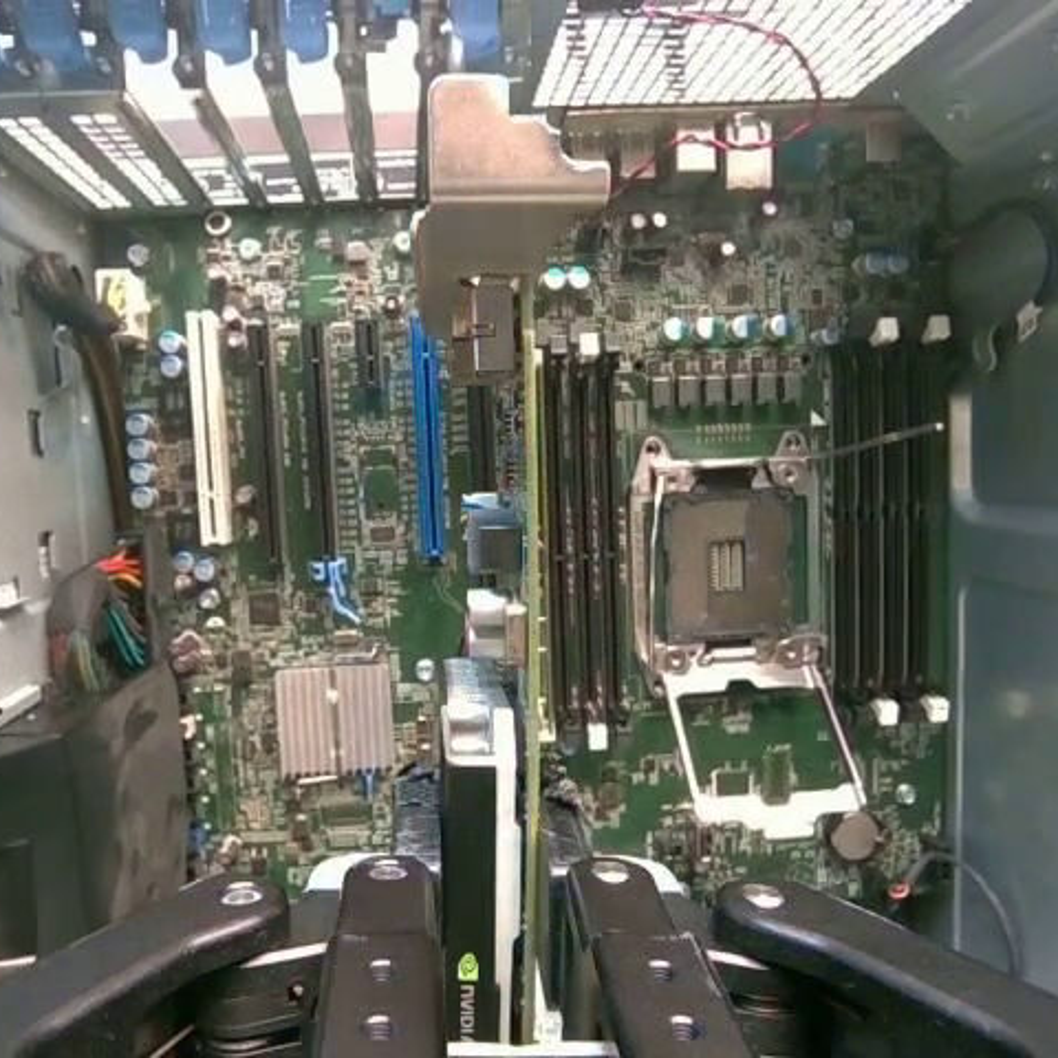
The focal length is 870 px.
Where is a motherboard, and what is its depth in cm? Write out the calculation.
Pixel: (724, 336)
Endpoints: (169, 533), (943, 517)
Size in pixels = sqrt((943 - 169)^2 + (533 - 517)^2) = 774 px
Actual size: about 30.5 cm
Distance from the camera = focal length * actual size / size in pixels = 870 * 30.5 / 774 = 34.3 cm
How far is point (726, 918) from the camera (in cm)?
9.7
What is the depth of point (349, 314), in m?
0.33
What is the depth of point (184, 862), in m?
0.32
